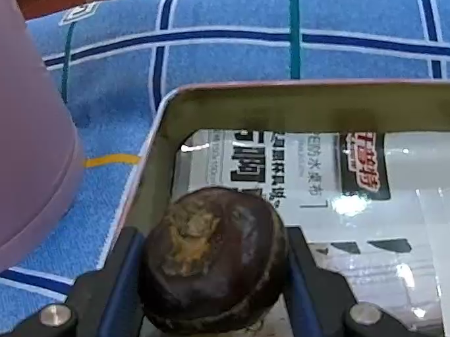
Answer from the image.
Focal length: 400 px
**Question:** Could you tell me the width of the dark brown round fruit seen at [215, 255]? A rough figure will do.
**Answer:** About 4 cm.

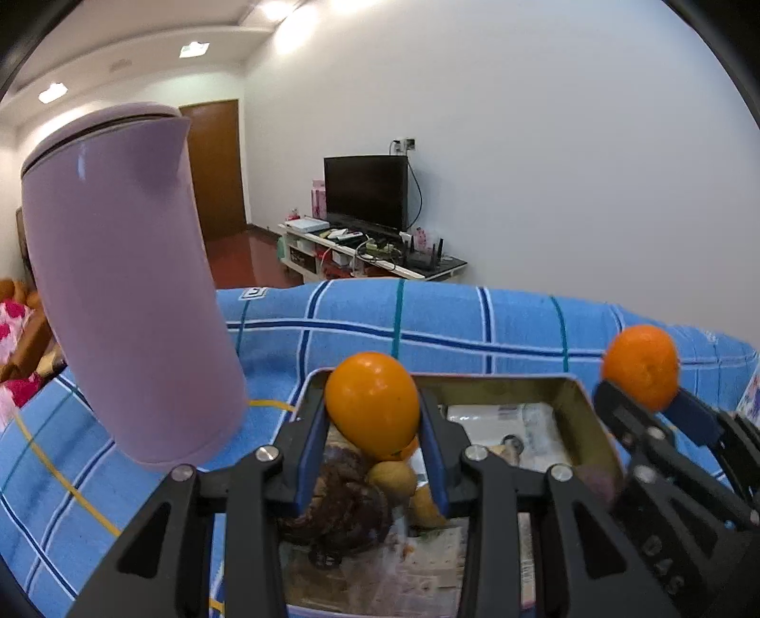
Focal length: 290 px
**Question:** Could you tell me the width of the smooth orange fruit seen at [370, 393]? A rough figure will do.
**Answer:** About 3 cm.

